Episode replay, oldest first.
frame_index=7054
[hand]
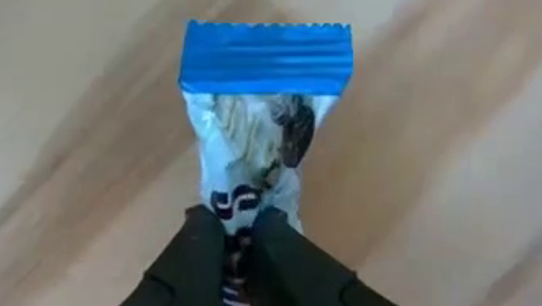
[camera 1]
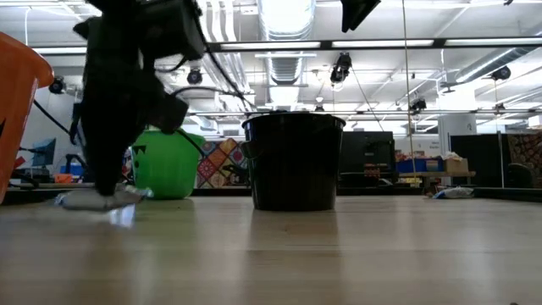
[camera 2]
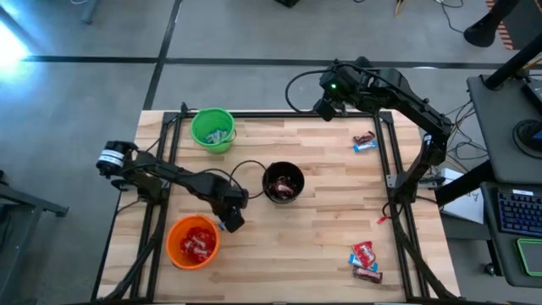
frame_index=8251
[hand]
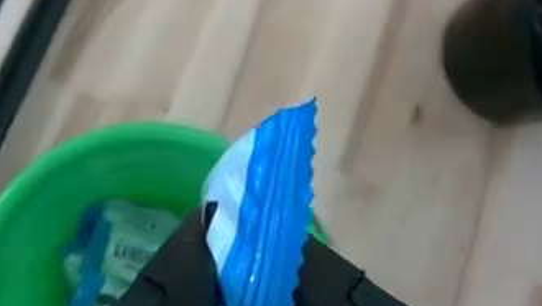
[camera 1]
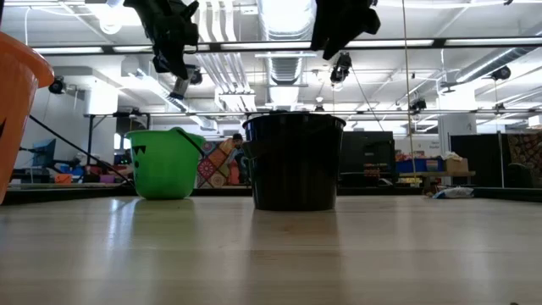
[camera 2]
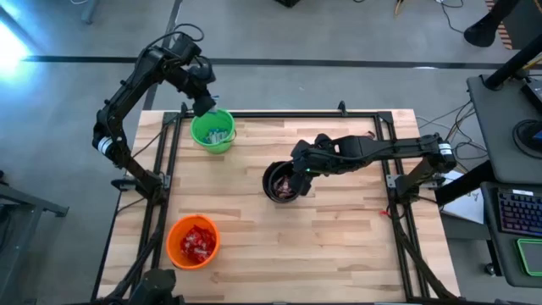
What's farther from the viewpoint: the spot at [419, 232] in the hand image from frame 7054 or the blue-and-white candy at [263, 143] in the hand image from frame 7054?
spot at [419, 232] in the hand image from frame 7054

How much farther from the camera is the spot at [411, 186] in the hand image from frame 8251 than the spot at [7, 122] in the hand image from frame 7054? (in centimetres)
32.5

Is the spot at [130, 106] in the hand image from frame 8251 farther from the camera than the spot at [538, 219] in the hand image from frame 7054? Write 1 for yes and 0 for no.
1

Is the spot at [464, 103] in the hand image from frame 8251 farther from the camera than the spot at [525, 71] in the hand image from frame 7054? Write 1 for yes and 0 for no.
1

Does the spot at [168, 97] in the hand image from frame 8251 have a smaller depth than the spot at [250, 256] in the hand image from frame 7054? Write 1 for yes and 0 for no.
0

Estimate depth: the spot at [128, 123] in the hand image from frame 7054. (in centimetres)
11.1

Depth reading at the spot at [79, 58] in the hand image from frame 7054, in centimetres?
10.2

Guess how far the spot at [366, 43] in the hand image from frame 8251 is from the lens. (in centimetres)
43.2

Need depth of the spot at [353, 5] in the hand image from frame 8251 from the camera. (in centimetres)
43.3

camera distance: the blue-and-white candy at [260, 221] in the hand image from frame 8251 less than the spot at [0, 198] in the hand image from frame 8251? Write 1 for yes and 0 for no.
1

